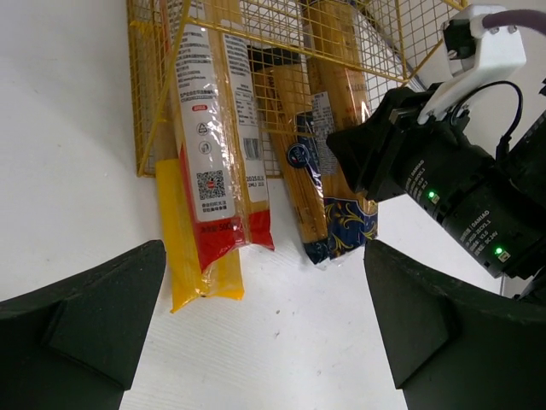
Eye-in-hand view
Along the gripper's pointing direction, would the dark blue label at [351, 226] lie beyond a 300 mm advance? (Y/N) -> N.
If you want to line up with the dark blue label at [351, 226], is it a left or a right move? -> Right.
